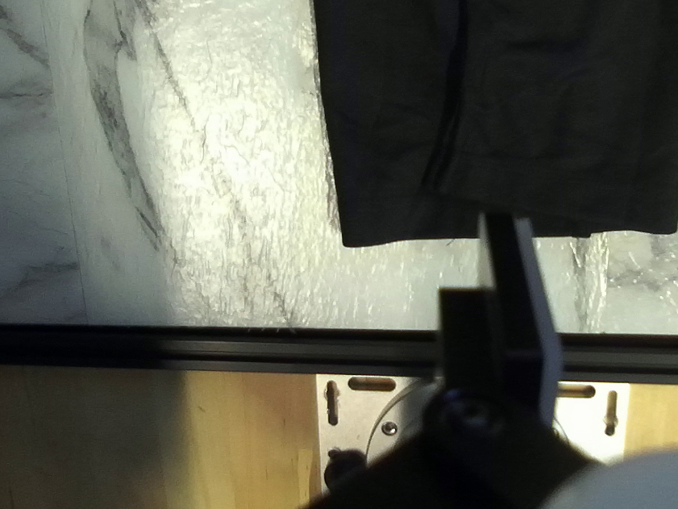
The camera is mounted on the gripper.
1. What is the distance between the camera and the black rail at [194, 351] (inches)? If it isn't there, say "absent".
20.9
2. What is the depth value of the cloth at [534, 8] (inches)? If it isn't there, say "absent".
17.4
